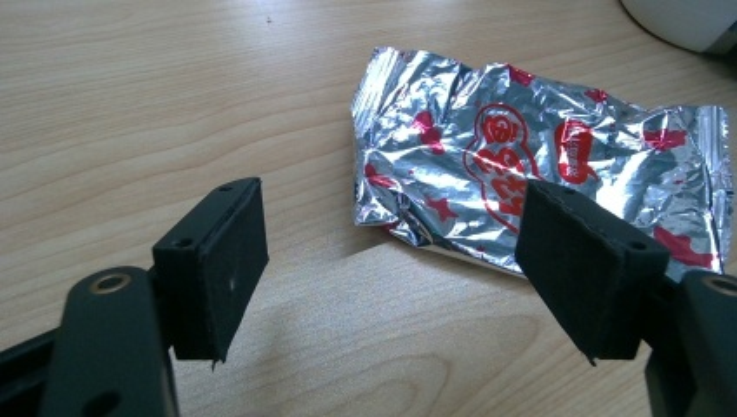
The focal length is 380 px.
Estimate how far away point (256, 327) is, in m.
0.126
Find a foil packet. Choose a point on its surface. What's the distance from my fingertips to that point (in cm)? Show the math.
Where the fingertips would meet: at (385, 192), depth ≈ 10.8 cm
Foil packet: at (466, 129), depth ≈ 17.0 cm
Ahead = object depth − fingertip depth = 17.0 − 10.8 = 6.2 cm
Right of the fingertips ≈ 3.9 cm
Down from the fingertips ≈ -3.1 cm
Straight-line distance = √(ahead² + right² + down²) = √(6.2² + 3.9² + (-3.1)²) = 8.0 cm
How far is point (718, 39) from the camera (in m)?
0.235
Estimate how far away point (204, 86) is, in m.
0.188
